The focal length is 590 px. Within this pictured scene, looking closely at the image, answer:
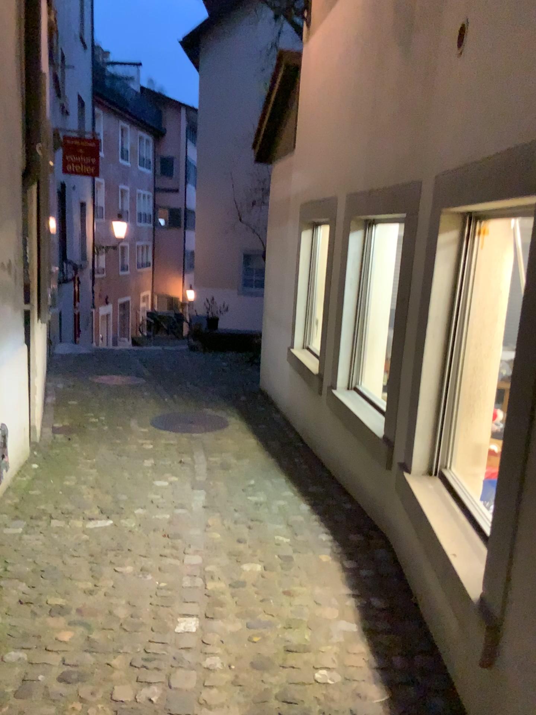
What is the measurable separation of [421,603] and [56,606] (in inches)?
56.3

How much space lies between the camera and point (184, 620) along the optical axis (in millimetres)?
2217

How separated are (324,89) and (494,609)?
3963 mm

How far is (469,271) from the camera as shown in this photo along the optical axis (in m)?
2.51

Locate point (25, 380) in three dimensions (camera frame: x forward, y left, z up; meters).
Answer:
(3.93, 1.62, -0.20)

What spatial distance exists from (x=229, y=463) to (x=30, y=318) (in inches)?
65.4

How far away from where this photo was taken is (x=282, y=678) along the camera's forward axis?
190cm

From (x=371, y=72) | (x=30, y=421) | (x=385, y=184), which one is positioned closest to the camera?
(x=385, y=184)

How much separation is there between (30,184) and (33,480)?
6.16 ft

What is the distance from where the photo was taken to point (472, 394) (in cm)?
254

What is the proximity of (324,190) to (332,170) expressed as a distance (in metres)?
0.23

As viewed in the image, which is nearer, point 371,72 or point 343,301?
point 371,72

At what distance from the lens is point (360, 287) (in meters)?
3.92

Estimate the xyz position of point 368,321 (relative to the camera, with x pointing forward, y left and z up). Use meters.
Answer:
(3.76, -0.65, 0.18)

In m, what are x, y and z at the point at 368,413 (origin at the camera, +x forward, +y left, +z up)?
(3.41, -0.59, -0.37)

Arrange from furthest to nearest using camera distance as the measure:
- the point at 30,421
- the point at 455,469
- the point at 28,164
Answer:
the point at 30,421 > the point at 28,164 > the point at 455,469

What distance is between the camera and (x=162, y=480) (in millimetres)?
3701

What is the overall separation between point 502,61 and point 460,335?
1.14 metres

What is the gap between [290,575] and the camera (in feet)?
8.41

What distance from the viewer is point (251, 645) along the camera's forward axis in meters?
2.08

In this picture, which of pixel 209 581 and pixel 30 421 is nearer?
pixel 209 581

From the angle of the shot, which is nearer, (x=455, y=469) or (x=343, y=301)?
(x=455, y=469)

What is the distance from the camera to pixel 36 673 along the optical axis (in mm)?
1895
